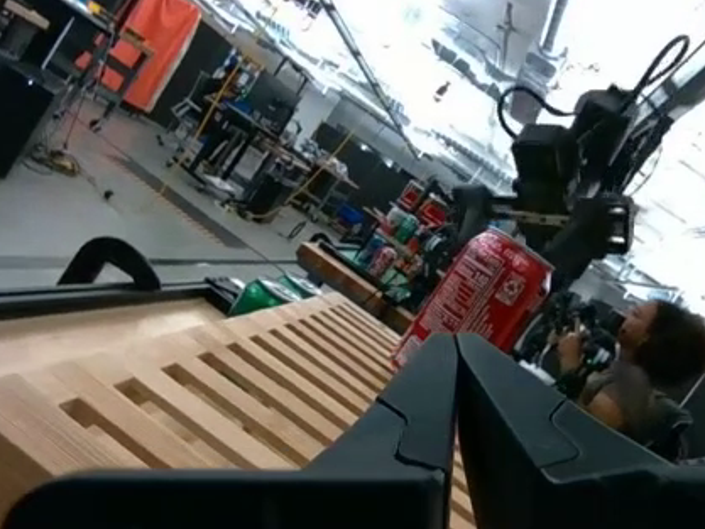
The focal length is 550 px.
> Could you estimate how far the surface at column 274, row 75 is from the camera (metres)? A rough figure will do. Answer in a sentence.
The surface at column 274, row 75 is at a depth of 5.5 meters.
> How far away from the viewer does the surface at column 193, row 186 sit (metres)? A rough figure will do. Answer in a sentence.
The camera is separated from the surface at column 193, row 186 by 5.7 meters.
> What's the depth to the surface at column 257, row 210 (metres)? A rough figure will do. Answer in a sentence.
The camera's distance to the surface at column 257, row 210 comes out to 5.8 meters.
> In this image, which is closer: the surface at column 523, row 479 or the surface at column 511, row 320? Answer in a sentence.
From the camera's viewpoint, the closer of the surface at column 523, row 479 and the surface at column 511, row 320 is the surface at column 523, row 479.
> 0.32 meters: is the surface at column 53, row 313 farther than that from the camera? Write 1 for yes and 0 for no.
1
> What's the camera depth reading for the surface at column 360, row 71 (metres)? A rough figure will do. Answer in a sentence.
The camera sees the surface at column 360, row 71 at a depth of 5.4 meters.
